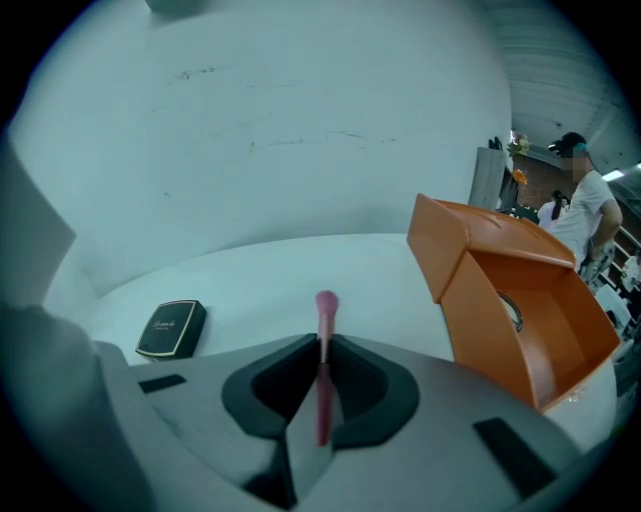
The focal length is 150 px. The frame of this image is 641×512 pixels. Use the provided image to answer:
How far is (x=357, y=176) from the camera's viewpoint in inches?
11.39

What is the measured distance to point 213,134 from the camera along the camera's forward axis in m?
0.160

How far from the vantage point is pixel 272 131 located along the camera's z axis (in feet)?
0.634

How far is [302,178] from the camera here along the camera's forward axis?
25.2 cm

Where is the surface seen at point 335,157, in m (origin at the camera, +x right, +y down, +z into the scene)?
(0.022, -0.192, 0.253)

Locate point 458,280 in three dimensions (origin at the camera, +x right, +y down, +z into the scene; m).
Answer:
(0.118, 0.019, 0.106)

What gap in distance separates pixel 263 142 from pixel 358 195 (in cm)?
21.1

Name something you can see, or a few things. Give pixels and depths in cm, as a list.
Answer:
- counter [299,265]: 20.0 cm

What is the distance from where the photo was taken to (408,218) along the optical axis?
0.414 meters

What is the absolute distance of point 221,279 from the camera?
0.184 m

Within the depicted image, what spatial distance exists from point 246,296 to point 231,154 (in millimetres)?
217

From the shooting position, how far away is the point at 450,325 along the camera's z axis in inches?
4.26

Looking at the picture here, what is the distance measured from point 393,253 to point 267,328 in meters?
0.193

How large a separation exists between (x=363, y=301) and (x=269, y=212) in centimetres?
21.9

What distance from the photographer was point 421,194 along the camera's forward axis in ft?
0.604

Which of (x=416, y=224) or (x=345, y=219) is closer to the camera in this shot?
(x=416, y=224)

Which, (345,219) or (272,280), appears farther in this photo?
(345,219)

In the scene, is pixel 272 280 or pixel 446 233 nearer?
pixel 446 233
